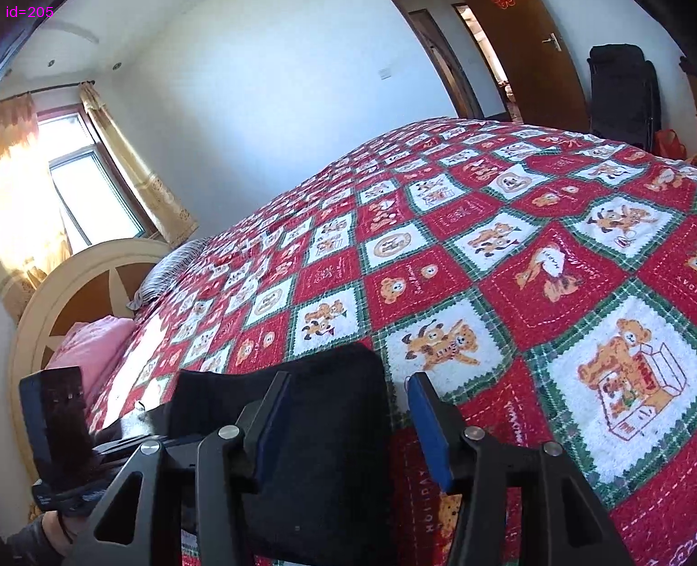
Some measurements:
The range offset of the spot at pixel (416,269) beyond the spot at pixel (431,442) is 0.191 m.
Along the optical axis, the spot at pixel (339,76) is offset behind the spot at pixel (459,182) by 1.292 m.
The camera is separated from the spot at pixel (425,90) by 1.718 m.
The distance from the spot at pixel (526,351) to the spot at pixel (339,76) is 2.236 m.
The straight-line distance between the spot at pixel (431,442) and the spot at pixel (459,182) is 0.403 m.
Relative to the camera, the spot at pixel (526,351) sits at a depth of 0.127 m.
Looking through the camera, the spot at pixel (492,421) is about 0.109 m away.
